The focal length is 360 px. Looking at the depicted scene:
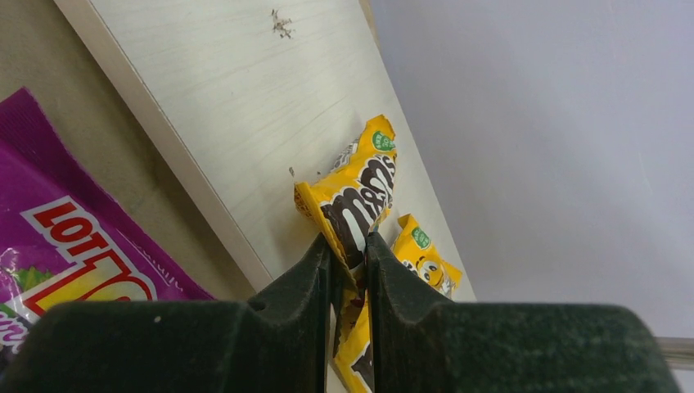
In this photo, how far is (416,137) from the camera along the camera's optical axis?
46.1 centimetres

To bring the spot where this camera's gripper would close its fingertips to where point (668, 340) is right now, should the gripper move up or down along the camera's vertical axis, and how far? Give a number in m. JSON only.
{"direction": "down", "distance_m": 0.102}

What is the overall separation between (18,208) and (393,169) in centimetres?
14.3

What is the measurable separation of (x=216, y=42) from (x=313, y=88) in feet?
0.203

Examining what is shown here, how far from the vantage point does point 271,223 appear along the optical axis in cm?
15.4

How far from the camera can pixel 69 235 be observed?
107mm

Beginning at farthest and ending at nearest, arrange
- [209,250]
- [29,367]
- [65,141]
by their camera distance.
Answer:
[209,250] → [65,141] → [29,367]

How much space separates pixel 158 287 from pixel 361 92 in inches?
6.78

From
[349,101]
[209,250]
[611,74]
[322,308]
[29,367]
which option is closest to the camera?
[29,367]

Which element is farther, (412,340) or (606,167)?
(606,167)

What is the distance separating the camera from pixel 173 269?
134 millimetres

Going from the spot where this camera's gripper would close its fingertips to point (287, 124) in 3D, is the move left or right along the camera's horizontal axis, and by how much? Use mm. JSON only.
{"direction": "left", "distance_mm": 31}

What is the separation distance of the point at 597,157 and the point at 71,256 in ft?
1.439

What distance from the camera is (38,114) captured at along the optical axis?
10.9 cm

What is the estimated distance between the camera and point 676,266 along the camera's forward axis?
0.357m

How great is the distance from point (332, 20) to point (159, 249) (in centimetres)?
17.6

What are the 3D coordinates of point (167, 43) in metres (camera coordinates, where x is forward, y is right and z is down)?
(0.127, -0.067, -0.057)

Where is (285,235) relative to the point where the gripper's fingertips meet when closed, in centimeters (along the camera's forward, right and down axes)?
(1.0, -2.9, 0.0)

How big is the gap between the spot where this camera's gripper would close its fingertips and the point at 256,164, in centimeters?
5.1

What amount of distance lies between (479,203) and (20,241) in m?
0.422

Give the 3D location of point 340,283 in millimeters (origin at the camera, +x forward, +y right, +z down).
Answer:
(121, -4, 28)

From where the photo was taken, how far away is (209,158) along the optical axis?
134 mm

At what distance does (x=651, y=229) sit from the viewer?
36.1 cm

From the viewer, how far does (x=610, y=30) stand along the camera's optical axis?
1.141 ft

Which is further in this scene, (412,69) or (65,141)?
(412,69)

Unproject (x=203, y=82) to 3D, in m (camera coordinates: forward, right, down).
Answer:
(0.137, -0.058, -0.047)

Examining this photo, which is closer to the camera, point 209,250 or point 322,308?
point 322,308
